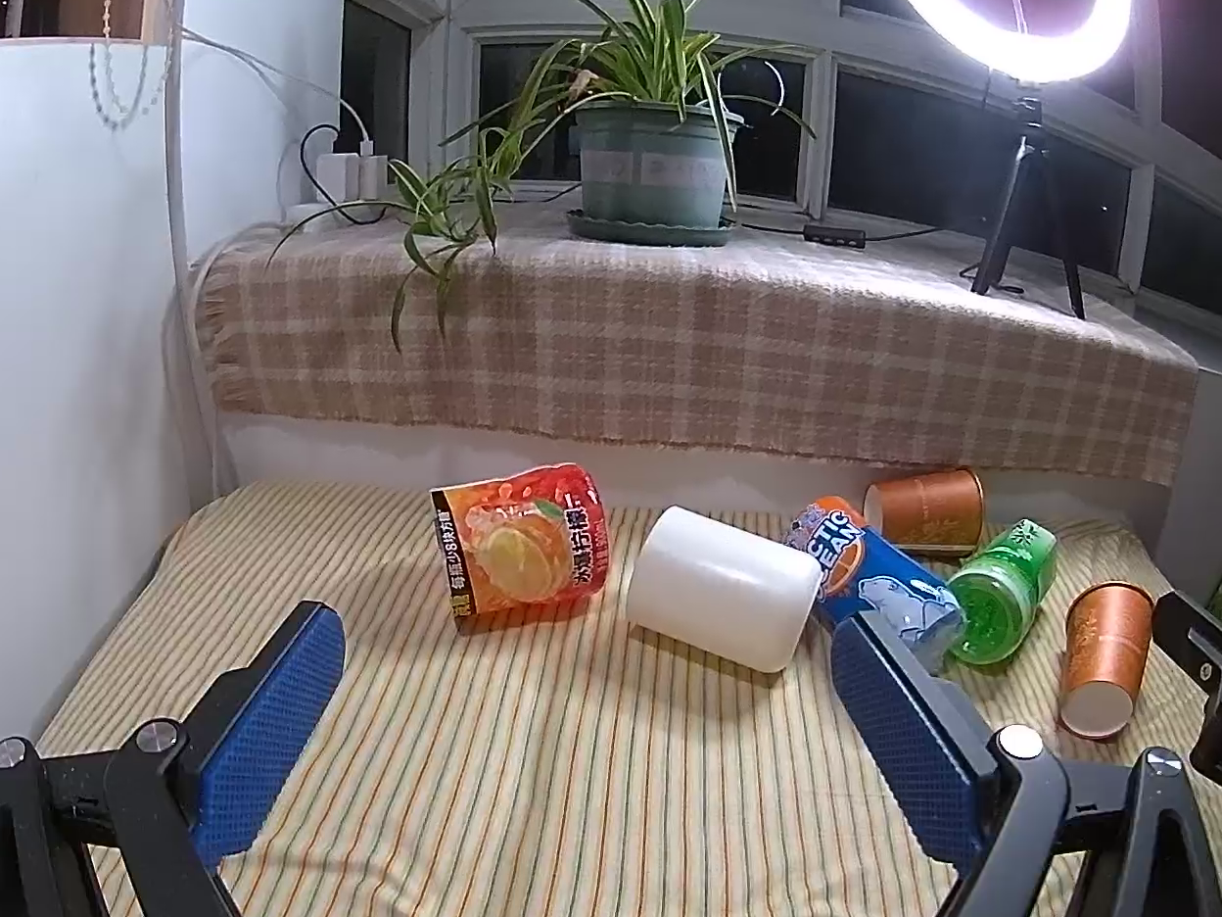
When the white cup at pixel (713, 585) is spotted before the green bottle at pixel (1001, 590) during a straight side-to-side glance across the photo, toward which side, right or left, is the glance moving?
Right
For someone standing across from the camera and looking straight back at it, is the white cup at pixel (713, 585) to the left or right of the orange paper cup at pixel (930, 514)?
Right
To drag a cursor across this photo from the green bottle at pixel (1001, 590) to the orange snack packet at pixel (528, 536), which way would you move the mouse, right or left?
Left
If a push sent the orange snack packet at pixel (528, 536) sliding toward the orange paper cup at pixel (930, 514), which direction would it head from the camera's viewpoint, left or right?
Right
